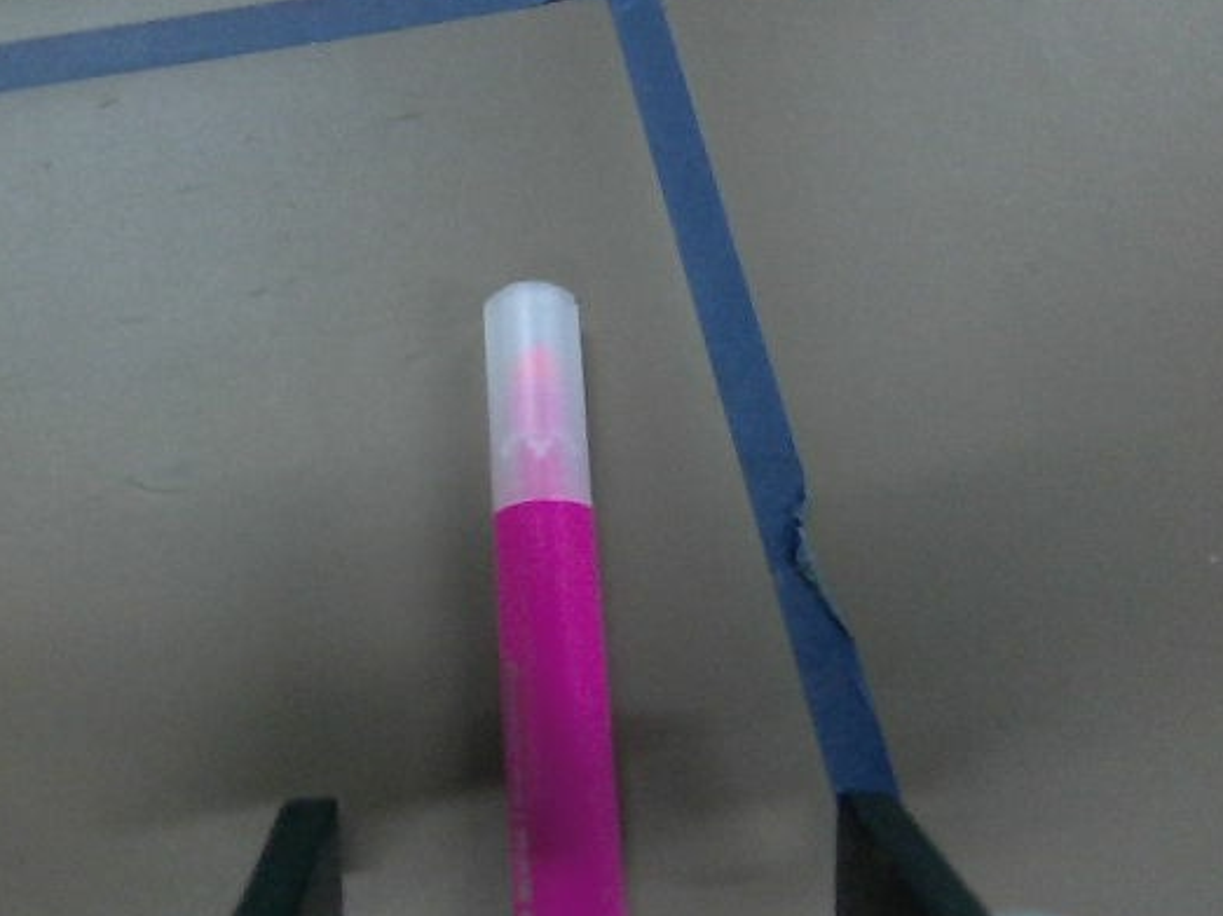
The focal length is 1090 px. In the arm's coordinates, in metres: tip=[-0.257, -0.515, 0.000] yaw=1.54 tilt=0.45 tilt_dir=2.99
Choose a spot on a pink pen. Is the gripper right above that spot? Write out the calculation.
Pink pen: pixel (561, 685)
Spot straight below the gripper: (583, 844)
Offset right in the image ≈ -0.004 m
Offset up in the image ≈ 0.021 m
Image right, in the arm's axes = (cos(yaw), sin(yaw)) = (cos(1.54), sin(1.54)) = (0.031, 1.000)
Image up, in the arm's axes = (-sin(yaw), cos(yaw)) = (-1.000, 0.031)
Move = offset right * image right + offset up * image up = -0.004 * (0.031, 1.000) + 0.021 * (-1.000, 0.031) = (-0.021, -0.003) m
Goal = tip + move = (-0.257, -0.515) + (-0.021, -0.003) = (-0.278, -0.518) m
Distance to move = sqrt((-0.021)^2 + (-0.003)^2) = 0.021 m
Lined up (within 0.02 m)? 0.021 >= 0.02, so no
